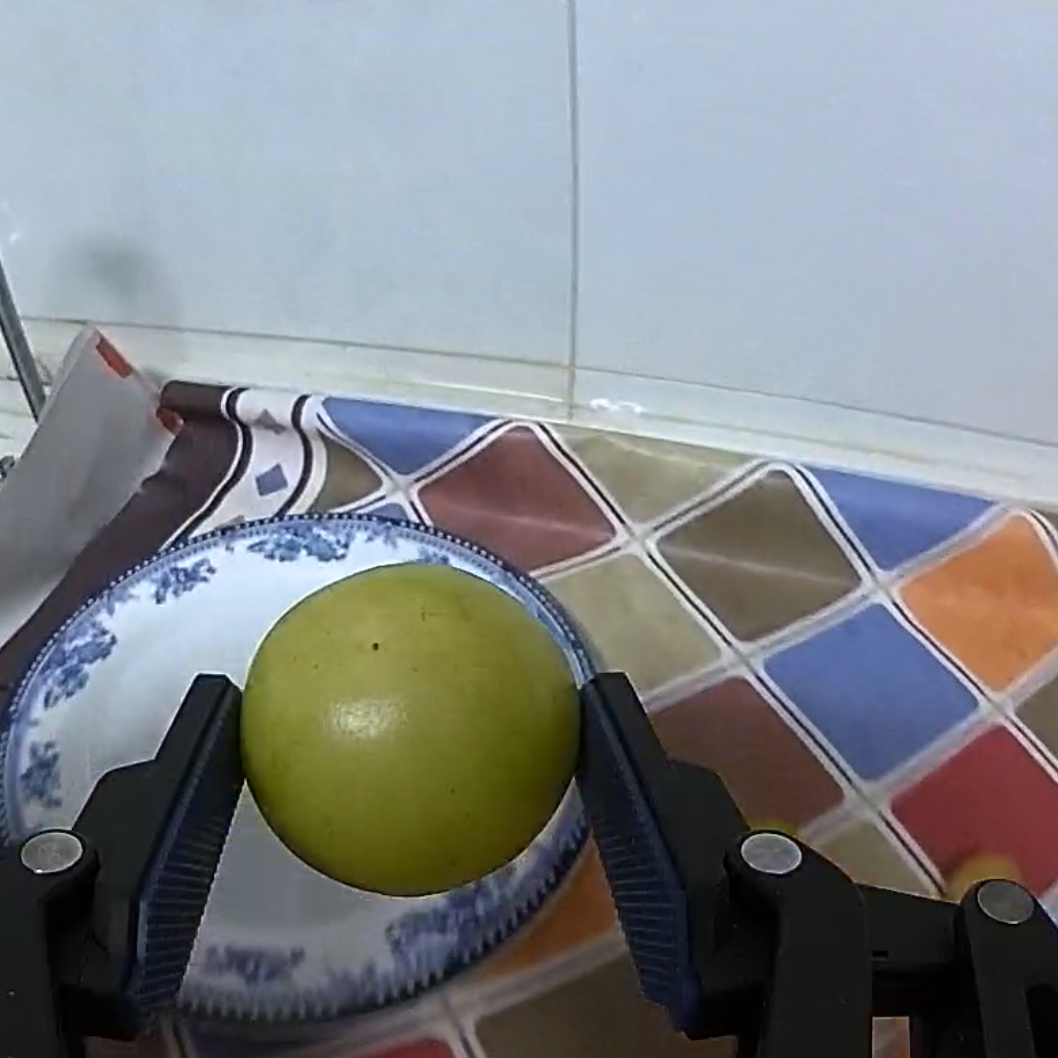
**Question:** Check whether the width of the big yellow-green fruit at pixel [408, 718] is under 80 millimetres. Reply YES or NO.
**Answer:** YES

